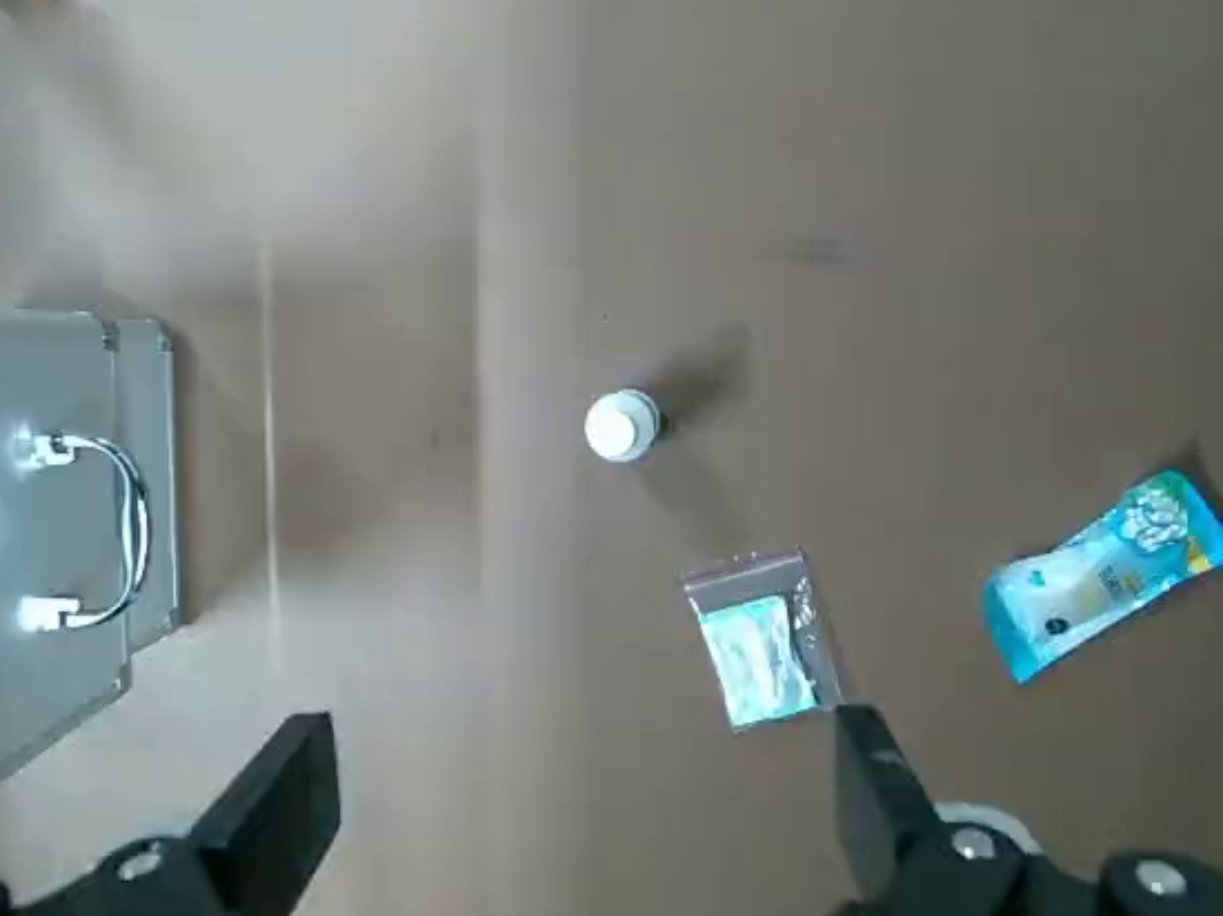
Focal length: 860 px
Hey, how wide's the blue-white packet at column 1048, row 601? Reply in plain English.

6.5 cm

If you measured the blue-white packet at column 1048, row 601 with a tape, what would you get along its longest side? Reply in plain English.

Approximately 16.6 cm.

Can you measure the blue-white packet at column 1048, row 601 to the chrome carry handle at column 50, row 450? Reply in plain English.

About 67.6 cm.

